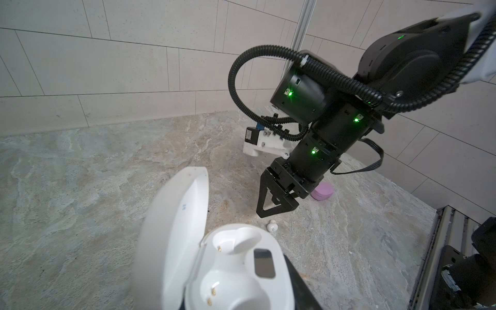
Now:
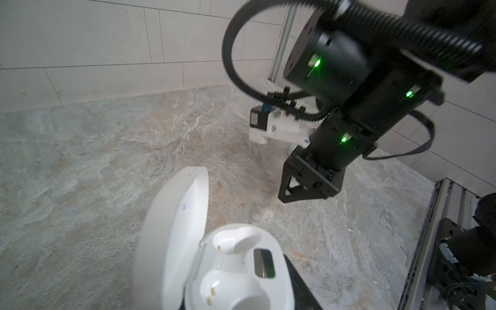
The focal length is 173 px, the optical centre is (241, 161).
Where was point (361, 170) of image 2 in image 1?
[362, 195]
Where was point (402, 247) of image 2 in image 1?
[403, 273]
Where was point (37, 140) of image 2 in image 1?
[66, 157]
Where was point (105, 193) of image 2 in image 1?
[122, 207]
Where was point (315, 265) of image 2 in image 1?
[316, 285]
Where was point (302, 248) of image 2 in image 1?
[304, 268]
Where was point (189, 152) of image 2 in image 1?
hidden
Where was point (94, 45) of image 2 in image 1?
[122, 76]
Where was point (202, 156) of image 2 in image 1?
[211, 176]
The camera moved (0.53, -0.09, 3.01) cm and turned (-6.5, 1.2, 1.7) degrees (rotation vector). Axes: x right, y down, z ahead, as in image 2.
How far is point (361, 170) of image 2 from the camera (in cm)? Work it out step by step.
Same point in image 1: (362, 195)
Lens distortion: small
With the camera's turn undone = (362, 195) rotated by (6.5, -1.2, -1.7) degrees = (356, 171)
Parallax in x = 356 - 361 = -5 px, too small to triangulate
Depth ≈ 46.7 cm
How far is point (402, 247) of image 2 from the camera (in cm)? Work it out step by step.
Same point in image 1: (403, 273)
Lens distortion: small, but non-square pixels can throw off triangulation
Depth ≈ 32.6 cm
